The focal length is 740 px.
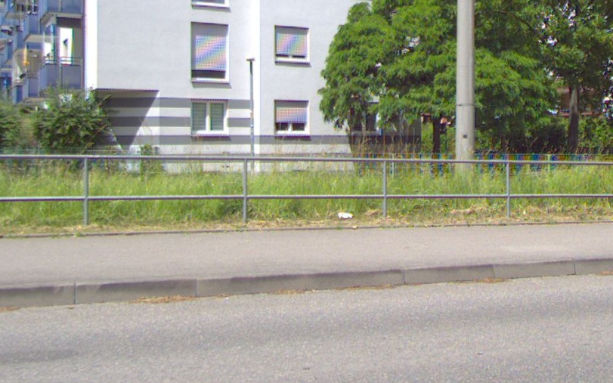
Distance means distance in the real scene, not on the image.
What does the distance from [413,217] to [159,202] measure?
359 cm

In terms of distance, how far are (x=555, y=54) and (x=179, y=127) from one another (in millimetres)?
13414

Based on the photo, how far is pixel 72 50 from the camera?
30269 millimetres

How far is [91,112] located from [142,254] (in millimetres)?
20056

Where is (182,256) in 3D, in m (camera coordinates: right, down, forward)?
(-1.22, 0.61, 7.55)

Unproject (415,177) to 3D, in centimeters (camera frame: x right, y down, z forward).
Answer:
(174, -22, 1181)

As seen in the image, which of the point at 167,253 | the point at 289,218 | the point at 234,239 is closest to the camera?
the point at 167,253

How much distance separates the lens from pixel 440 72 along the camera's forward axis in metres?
23.0

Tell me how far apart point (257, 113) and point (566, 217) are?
18129mm

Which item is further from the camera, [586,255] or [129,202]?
[129,202]

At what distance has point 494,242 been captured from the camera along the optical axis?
27.9ft

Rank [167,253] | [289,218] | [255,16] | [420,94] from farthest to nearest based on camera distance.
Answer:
[255,16], [420,94], [289,218], [167,253]

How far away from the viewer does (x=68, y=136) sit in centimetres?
2587

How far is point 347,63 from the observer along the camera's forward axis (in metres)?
24.7

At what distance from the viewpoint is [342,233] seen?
29.9ft

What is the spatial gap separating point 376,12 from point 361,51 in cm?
185

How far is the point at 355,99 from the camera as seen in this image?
80.4ft

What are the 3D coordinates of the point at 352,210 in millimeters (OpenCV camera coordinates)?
(693, 264, 11191)

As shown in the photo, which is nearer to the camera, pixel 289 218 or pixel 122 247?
pixel 122 247

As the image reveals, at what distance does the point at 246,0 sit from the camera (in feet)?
91.7

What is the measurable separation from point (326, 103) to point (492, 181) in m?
14.4

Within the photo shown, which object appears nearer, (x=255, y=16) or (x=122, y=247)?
(x=122, y=247)

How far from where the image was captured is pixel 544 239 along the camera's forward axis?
8.83 meters
